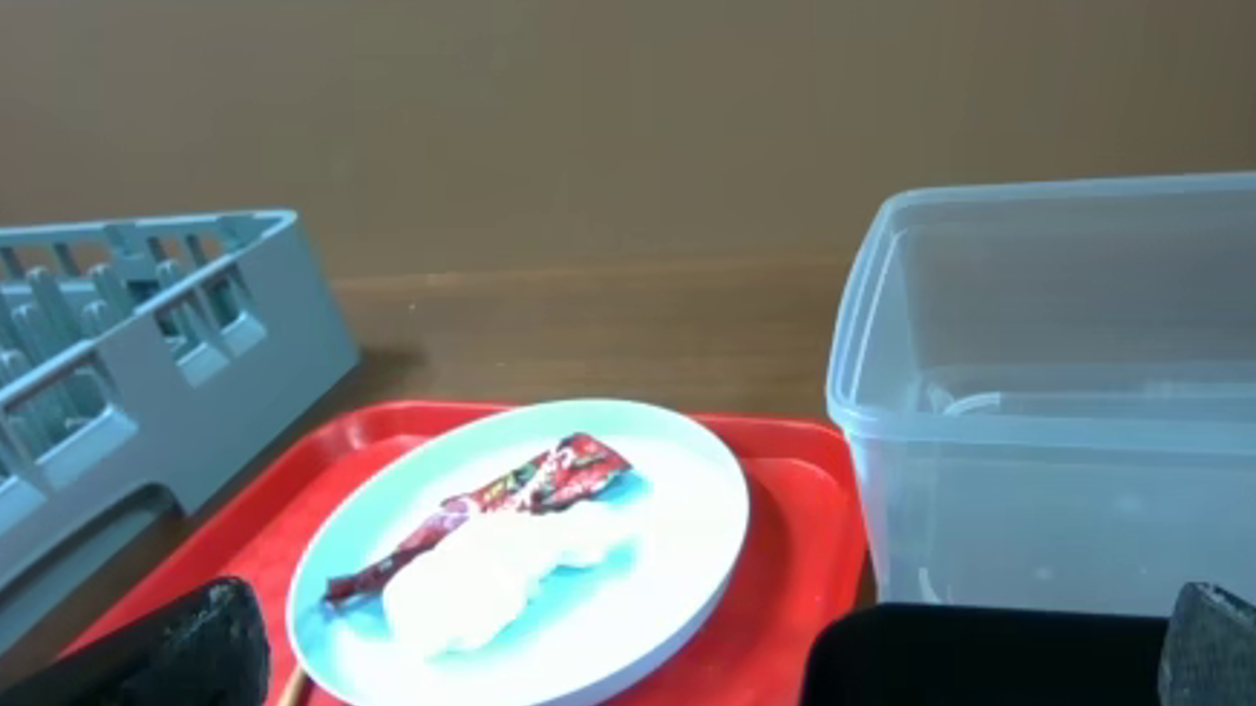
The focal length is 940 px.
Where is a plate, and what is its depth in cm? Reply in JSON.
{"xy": [612, 618], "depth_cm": 34.5}
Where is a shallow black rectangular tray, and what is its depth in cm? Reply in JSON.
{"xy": [969, 704], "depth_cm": 28.9}
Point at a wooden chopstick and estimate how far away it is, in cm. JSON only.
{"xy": [298, 678], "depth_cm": 34.6}
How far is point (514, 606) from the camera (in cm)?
35.7
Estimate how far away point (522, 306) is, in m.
0.632
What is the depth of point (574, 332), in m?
0.585
